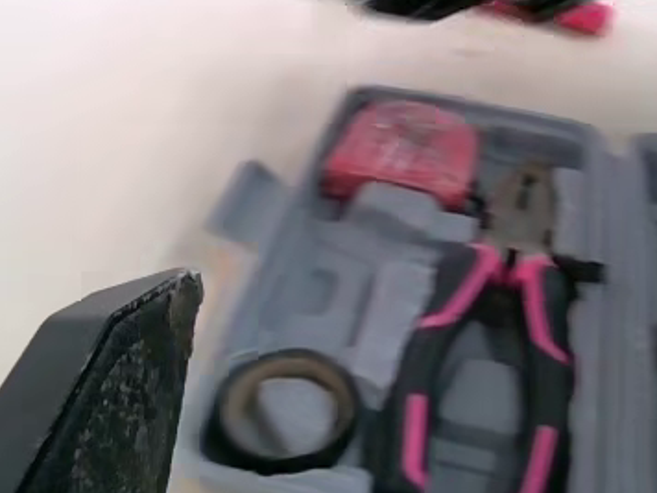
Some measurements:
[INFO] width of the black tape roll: 1.7 inches.
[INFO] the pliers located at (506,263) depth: 10.3 inches.
